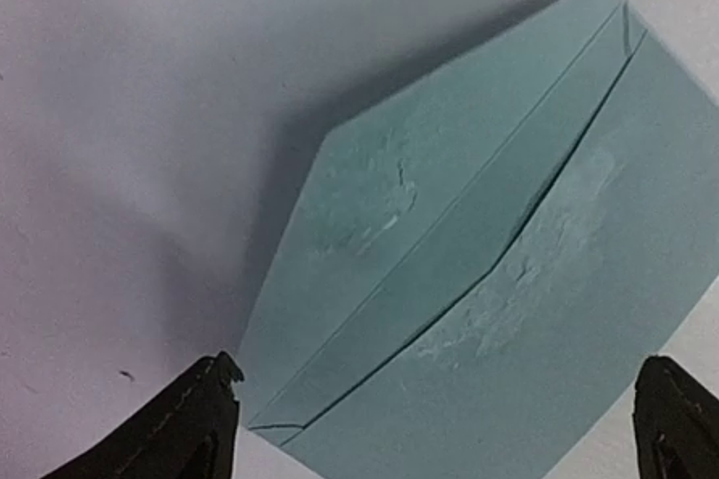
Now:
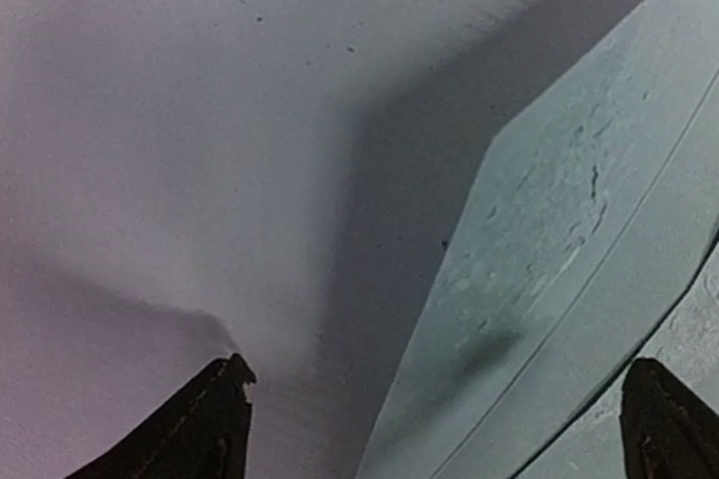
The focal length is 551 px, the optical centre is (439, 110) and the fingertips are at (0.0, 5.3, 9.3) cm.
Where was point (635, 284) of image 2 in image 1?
[449, 257]
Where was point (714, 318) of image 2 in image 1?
[514, 297]
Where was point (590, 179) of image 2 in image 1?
[397, 172]
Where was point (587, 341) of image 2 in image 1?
[411, 289]
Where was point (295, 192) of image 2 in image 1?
[238, 162]
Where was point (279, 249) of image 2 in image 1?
[223, 194]
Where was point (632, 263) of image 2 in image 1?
[447, 242]
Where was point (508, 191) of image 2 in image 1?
[338, 165]
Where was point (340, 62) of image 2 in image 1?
[276, 90]
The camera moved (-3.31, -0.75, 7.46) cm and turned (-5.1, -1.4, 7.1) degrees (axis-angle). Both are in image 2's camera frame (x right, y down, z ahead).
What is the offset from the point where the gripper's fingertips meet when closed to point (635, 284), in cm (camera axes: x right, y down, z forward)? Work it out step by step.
Same point in image 1: (449, 257)
Lens distortion: too large to triangulate
Estimated depth ≈ 12.1 cm
Right of the camera ≈ 4.7 cm
Down from the camera ≈ 4.1 cm
Offset = (right, down, depth) − fingertips = (4.7, 4.1, 12.1) − (0.0, 5.3, 9.3) = (4.7, -1.2, 2.8) cm
Between the fingers? no
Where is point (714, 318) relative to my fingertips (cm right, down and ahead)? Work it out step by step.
Same point in image 1: (514, 297)
Lens distortion: too large to triangulate
Estimated depth ≈ 12.6 cm
Right of the camera ≈ 7.3 cm
Down from the camera ≈ 5.5 cm
Offset = (right, down, depth) − fingertips = (7.3, 5.5, 12.6) − (0.0, 5.3, 9.3) = (7.3, 0.2, 3.3) cm
Between the fingers? no
